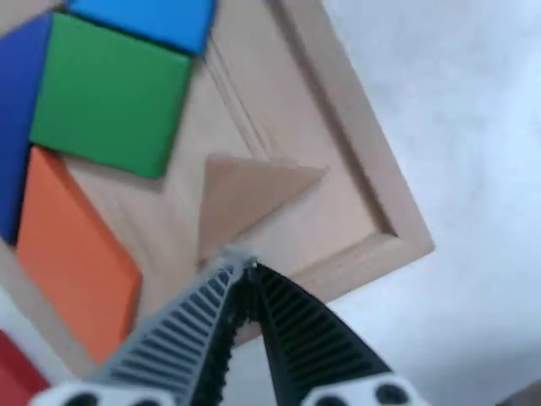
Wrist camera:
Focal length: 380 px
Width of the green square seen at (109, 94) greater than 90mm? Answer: no
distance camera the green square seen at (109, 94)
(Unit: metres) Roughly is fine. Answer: Its depth is about 0.11m.
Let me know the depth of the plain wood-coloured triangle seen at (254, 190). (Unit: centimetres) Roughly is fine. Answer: I'd estimate 12cm.
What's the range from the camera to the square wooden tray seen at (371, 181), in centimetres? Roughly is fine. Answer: Looks like 12cm.
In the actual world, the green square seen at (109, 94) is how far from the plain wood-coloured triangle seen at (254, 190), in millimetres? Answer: That's roughly 51mm.
